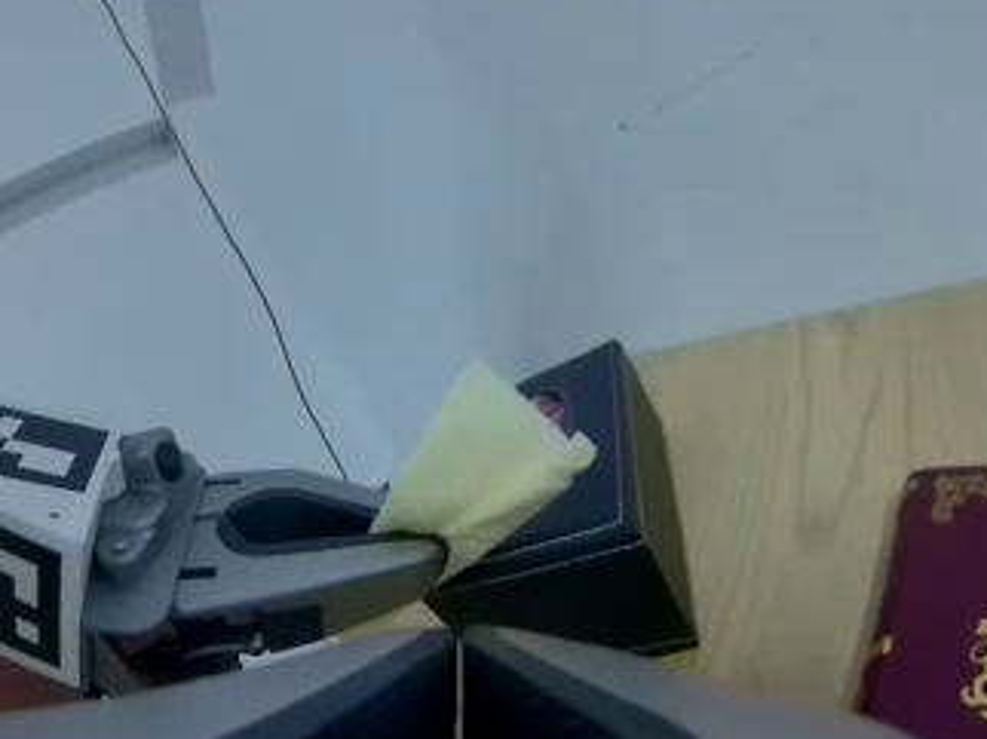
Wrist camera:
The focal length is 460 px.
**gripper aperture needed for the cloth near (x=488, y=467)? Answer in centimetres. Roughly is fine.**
~6 cm

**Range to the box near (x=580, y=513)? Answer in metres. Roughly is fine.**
~0.21 m

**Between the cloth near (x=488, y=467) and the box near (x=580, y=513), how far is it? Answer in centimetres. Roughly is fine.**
~6 cm

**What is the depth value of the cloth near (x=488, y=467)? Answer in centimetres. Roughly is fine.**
~18 cm

